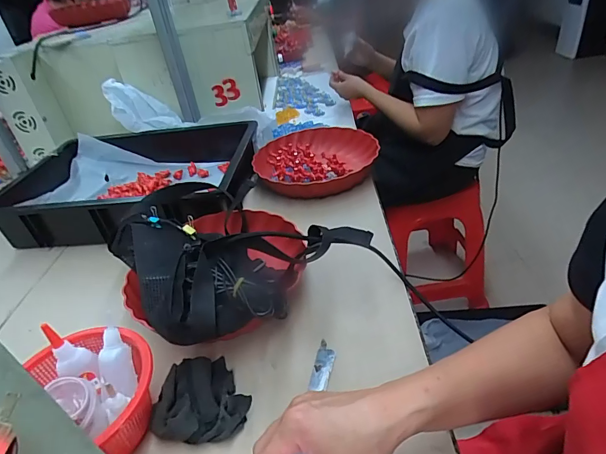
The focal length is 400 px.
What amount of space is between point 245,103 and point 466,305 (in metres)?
0.925

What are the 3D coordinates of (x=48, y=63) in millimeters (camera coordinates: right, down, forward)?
(-572, -368, 891)

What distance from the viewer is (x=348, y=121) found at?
101.9 centimetres

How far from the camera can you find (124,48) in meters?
0.834

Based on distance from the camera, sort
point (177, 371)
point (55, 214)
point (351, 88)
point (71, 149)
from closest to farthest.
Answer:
point (177, 371) → point (55, 214) → point (71, 149) → point (351, 88)

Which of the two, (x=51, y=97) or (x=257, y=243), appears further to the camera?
(x=51, y=97)

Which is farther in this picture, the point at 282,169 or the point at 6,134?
the point at 6,134

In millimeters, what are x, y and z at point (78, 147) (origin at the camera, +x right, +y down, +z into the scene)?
(-498, -177, 878)

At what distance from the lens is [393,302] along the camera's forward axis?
50.0 centimetres

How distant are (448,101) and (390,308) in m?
0.583

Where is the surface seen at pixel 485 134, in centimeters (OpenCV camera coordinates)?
(45.4, -22.9, 98.3)

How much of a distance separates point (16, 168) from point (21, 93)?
19.1 centimetres

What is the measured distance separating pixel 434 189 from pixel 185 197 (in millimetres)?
697

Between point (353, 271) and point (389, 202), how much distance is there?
1.809ft

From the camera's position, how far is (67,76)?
901mm

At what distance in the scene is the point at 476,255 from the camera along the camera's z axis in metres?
1.232

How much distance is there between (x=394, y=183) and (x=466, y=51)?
328mm

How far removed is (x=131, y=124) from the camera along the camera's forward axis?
83.9 centimetres

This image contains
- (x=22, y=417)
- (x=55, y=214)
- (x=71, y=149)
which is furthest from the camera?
(x=71, y=149)

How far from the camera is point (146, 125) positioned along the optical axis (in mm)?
848

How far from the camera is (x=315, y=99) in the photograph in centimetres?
114.7

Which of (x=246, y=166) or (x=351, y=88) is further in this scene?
(x=351, y=88)

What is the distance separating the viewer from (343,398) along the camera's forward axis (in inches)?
11.68
